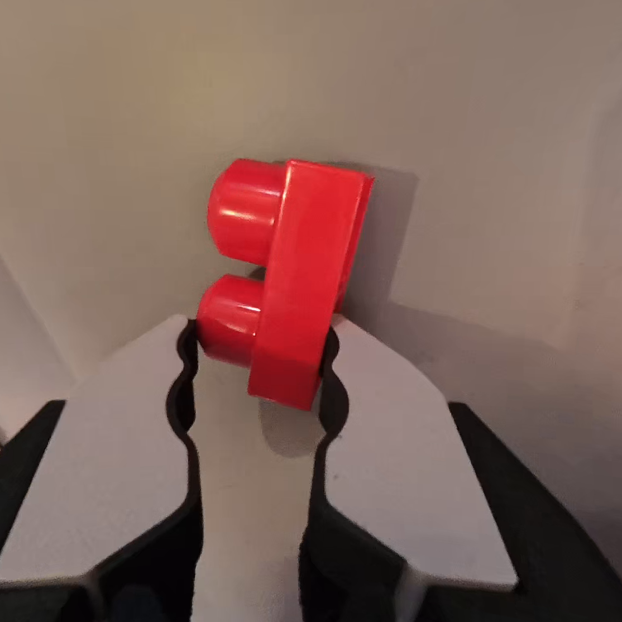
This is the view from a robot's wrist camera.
What distance is there between the point at 374,267 and the flat red two-stud block at 294,276? Reply in plain English.
Answer: Close to 3.9 cm.
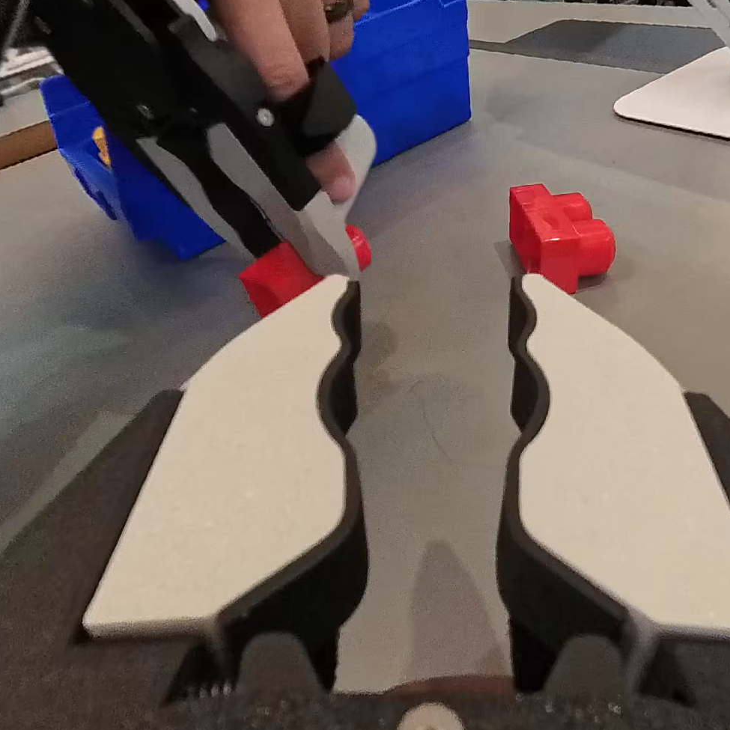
What distance is there between the blue bin at 403,75 and the point at 89,54? Reply in plain English.
Answer: Close to 27.0 cm.
